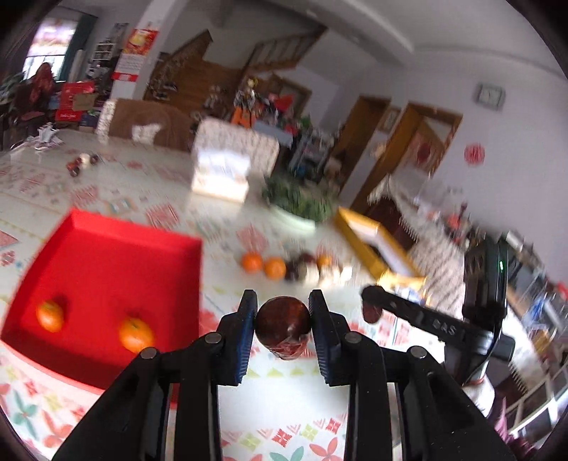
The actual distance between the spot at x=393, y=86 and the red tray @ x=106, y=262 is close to 3.98 meters.
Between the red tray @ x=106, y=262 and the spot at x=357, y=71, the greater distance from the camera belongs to the spot at x=357, y=71.
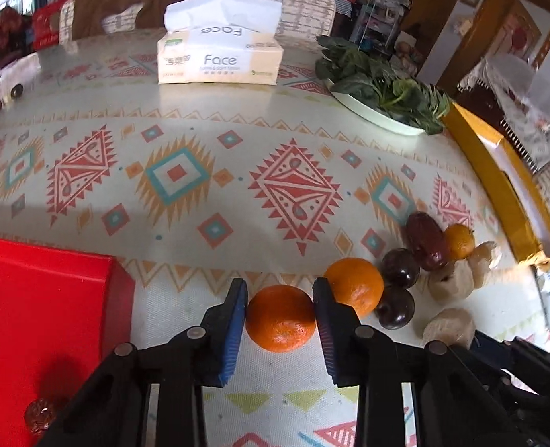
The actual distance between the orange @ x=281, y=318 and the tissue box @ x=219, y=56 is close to 0.25 meters.
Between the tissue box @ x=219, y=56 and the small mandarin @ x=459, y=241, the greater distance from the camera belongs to the tissue box.
